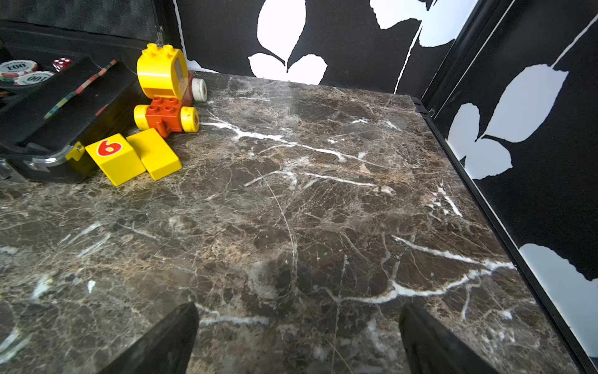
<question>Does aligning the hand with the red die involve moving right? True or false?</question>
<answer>False.</answer>
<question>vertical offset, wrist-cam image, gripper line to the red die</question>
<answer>Approximately 10.4 cm up.</answer>
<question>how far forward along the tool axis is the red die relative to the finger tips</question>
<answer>23.9 cm along the approach axis.</answer>
